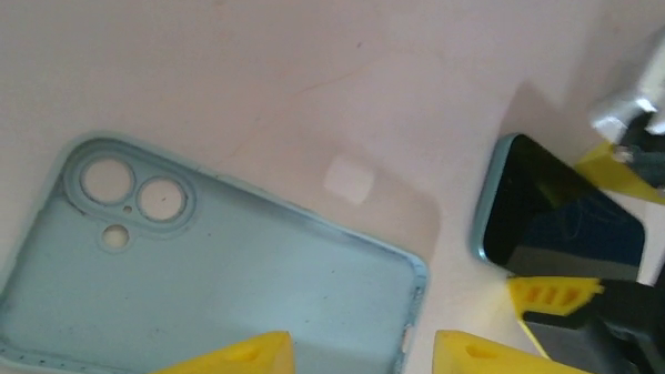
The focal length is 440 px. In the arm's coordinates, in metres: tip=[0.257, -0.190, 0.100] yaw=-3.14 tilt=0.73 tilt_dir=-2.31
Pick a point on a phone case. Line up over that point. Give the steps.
Phone case: at (223, 280)
Spot straight below the gripper: (249, 296)
Gap right in the picture ≈ -0.009 m
Gap up in the picture ≈ 0.007 m
Picture right, in the arm's axes = (cos(yaw), sin(yaw)) = (cos(-3.14), sin(-3.14)) = (-1.000, -0.002)
Picture up, in the arm's axes = (-sin(yaw), cos(yaw)) = (0.002, -1.000)
Move = gap right × picture right + gap up × picture up = -0.009 × (-1.000, -0.002) + 0.007 × (0.002, -1.000) = (0.009, -0.007) m
Goal = tip + move = (0.257, -0.190) + (0.009, -0.007) = (0.266, -0.197) m
Distance to move = √(0.009² + (-0.007)²) = 0.011 m
Lined up already (within 0.02 m)? 0.011 < 0.02, so yes
